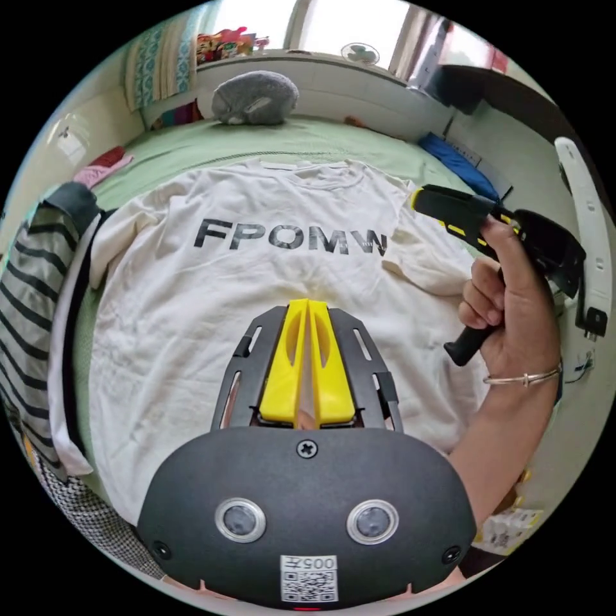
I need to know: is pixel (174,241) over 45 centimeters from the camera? no
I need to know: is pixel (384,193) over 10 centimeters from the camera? yes
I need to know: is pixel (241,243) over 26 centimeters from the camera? no
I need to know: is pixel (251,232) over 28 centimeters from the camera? no
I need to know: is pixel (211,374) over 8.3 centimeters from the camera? yes
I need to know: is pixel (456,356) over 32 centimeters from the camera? no
